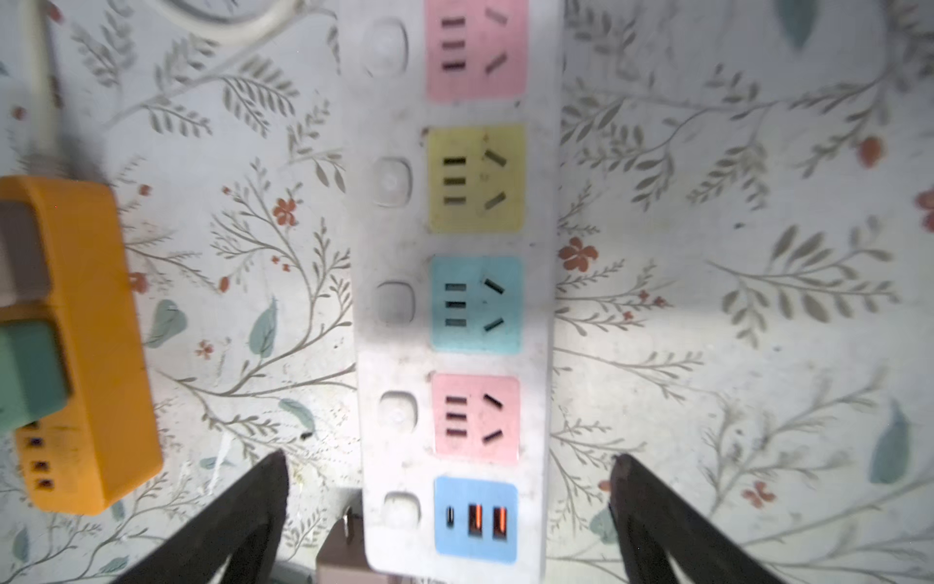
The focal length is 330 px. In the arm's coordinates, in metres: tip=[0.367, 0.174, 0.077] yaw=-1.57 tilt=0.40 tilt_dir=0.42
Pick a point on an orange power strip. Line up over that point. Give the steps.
Orange power strip: pixel (89, 451)
Where the gripper would land: (461, 412)
Offset right in the picture ≈ -0.185 m
Offset up in the picture ≈ -0.034 m
Picture right, in the arm's axes = (cos(yaw), sin(yaw)) = (cos(-1.57), sin(-1.57)) = (0.001, -1.000)
Picture up, in the arm's axes = (-sin(yaw), cos(yaw)) = (1.000, 0.001)
Move = offset right · picture right + offset up · picture up = -0.185 · (0.001, -1.000) + (-0.034) · (1.000, 0.001) = (-0.034, 0.185) m
Target = tip + move = (0.367, 0.174) + (-0.034, 0.185) = (0.333, 0.359) m
Length of the move = √((-0.034)² + 0.185²) = 0.188 m
Lined up to begin with (within 0.02 m)? 0.188 ≥ 0.02, so no
